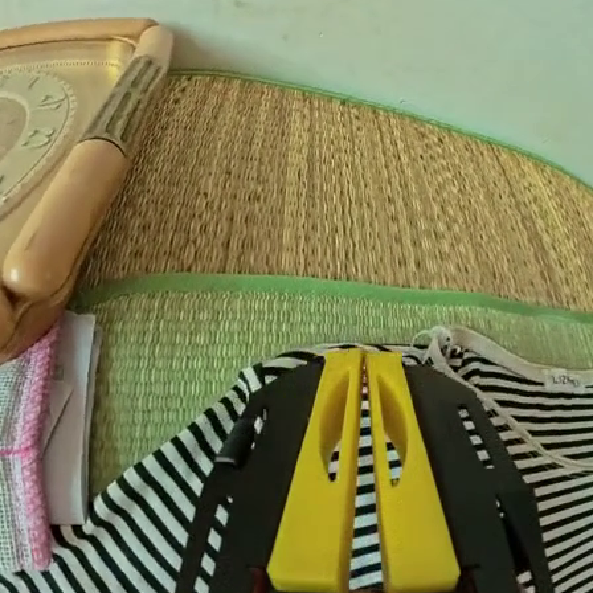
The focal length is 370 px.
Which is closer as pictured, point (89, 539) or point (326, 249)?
point (89, 539)

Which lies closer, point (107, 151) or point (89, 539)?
point (89, 539)

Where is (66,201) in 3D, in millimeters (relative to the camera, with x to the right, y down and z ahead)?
(-115, -50, 169)

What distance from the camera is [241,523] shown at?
66 mm

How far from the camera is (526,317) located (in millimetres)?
292

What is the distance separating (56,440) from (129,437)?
0.040 metres

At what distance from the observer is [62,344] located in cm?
19.8

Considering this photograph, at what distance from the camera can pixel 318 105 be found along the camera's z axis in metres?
0.396

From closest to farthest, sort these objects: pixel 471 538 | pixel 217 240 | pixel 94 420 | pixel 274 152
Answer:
pixel 471 538 < pixel 94 420 < pixel 217 240 < pixel 274 152

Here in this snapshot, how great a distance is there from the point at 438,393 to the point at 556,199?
49.4 cm

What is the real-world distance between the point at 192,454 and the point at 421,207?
286 mm

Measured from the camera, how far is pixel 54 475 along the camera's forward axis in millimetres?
152

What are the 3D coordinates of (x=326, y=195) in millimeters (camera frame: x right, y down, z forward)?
(23, -87, 315)

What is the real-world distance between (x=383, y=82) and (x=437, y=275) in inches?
10.63

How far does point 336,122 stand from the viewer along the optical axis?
384 millimetres

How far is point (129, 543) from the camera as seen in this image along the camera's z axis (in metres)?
0.149

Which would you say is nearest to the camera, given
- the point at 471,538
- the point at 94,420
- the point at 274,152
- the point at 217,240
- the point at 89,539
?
the point at 471,538

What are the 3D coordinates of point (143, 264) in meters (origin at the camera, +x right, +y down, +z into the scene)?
(-0.103, -0.024, 0.245)

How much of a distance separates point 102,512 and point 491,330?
291 mm

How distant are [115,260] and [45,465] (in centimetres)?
13.8

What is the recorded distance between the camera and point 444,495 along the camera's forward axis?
66mm

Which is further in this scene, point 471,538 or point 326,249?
point 326,249

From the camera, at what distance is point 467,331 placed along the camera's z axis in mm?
255
